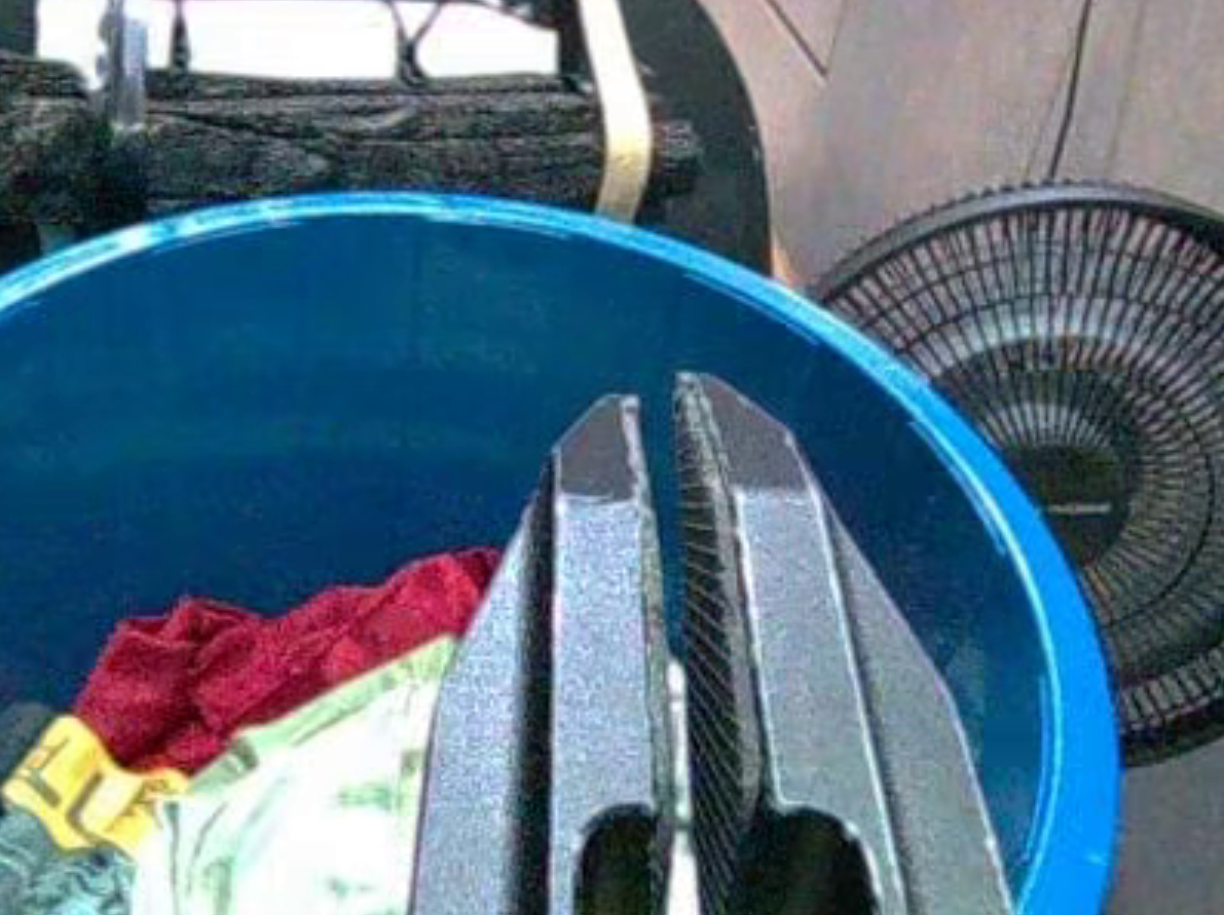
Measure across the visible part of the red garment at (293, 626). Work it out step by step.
Physical size ~ 12.4 cm
Opposite edges: (94, 730), (426, 558)
Apparent size = sqrt((426 - 94)**2 + (730 - 558)**2) = 374 px
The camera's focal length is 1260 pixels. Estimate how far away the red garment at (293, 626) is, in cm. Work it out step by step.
Depth = focal length * physical size / apparent size = 1260 * 12.4 / 374 = 41.8 cm
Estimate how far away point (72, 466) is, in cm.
38.7
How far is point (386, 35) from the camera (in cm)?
45.1
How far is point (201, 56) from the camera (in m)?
0.427
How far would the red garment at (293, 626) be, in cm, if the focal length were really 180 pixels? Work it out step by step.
Depth = focal length * physical size / apparent size = 180 * 12.4 / 374 = 6.0 cm
